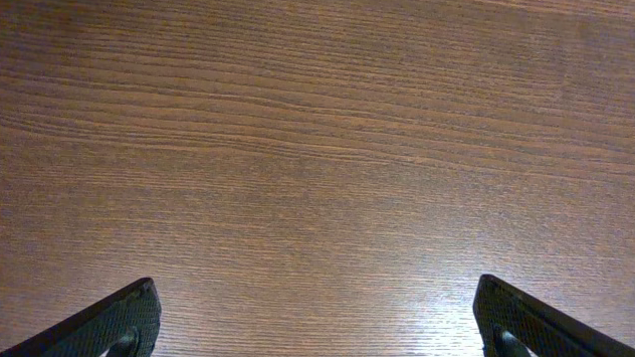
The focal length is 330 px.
Question: How far into the scene is point x=46, y=110, counting from the camera?
Answer: From the lens, point x=46, y=110 is about 18.8 cm away.

Question: How far into the scene is point x=418, y=335, counting from the camera?
Answer: From the lens, point x=418, y=335 is about 21.9 cm away.

Question: How far into the scene is point x=572, y=201, counting from the camera?
Answer: From the lens, point x=572, y=201 is about 21.8 cm away.

Question: How far into the scene is point x=503, y=243, counting from the camera?
Answer: From the lens, point x=503, y=243 is about 21.7 cm away.

Question: How far into the scene is point x=590, y=188, counting from the camera?
Answer: From the lens, point x=590, y=188 is about 21.8 cm away.

Question: How far into the scene is point x=427, y=100, counting from the camera?
Answer: From the lens, point x=427, y=100 is about 20.3 cm away.

